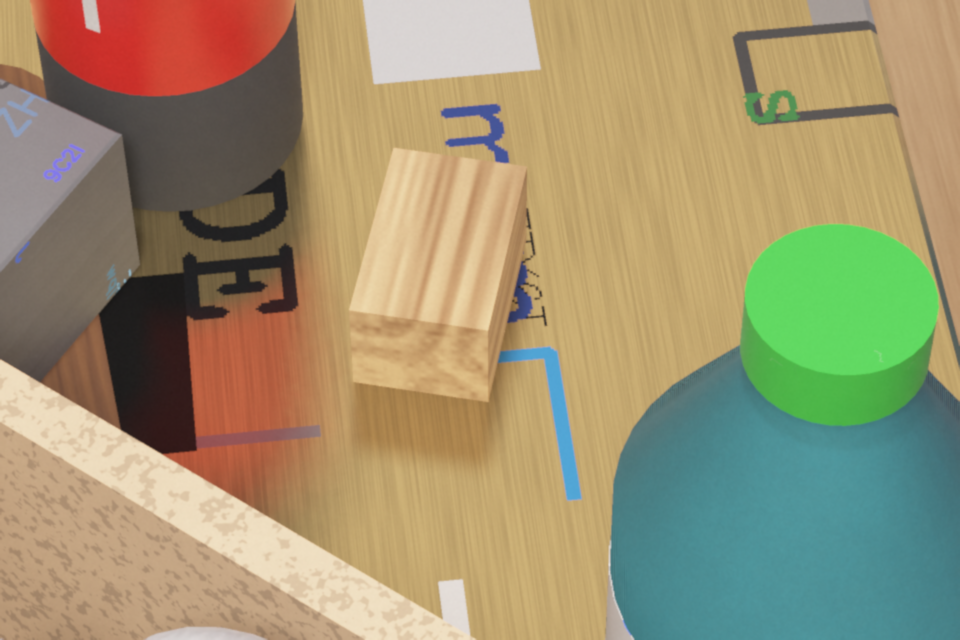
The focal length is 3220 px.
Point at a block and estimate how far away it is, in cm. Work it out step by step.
Position in the image: (439, 274)
Edge pixels: (410, 389), (465, 158)
Size in pixels = √((465 - 410)² + (389 - 158)²) = 237 px
Real size ≈ 5.4 cm
Distance from the camera = focal length · real size / size in pixels = 3220 · 5.4 / 237 = 73.4 cm
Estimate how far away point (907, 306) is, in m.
0.498
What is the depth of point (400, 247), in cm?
70.9
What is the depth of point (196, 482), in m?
0.554
